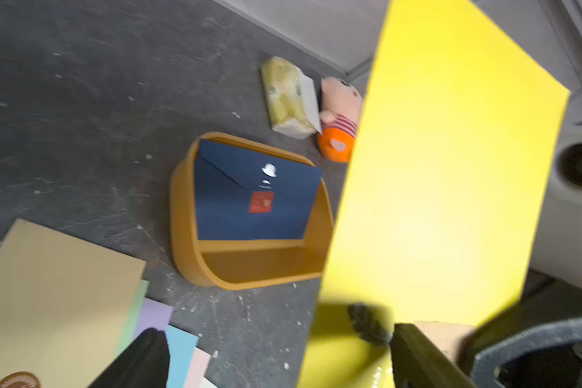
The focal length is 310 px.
Input: If someone behind the camera can't find the tan envelope located at (25, 320), should I say check to the left or right of the navy envelope located at (250, 203)?
Output: left
Input: Applying a synthetic depth-of-field filter focused right near the lens, which would lose less detail, the tan envelope located at (25, 320) or the navy envelope located at (250, 203)?
Output: the tan envelope
Input: Does moving the navy envelope located at (250, 203) a short way to the right in the image take it farther from the tan envelope located at (25, 320)?
Output: yes
Input: If a torch held at the camera lights two identical objects, which ends up lit more strongly, the navy envelope located at (250, 203) or the tan envelope located at (25, 320)?
Output: the tan envelope
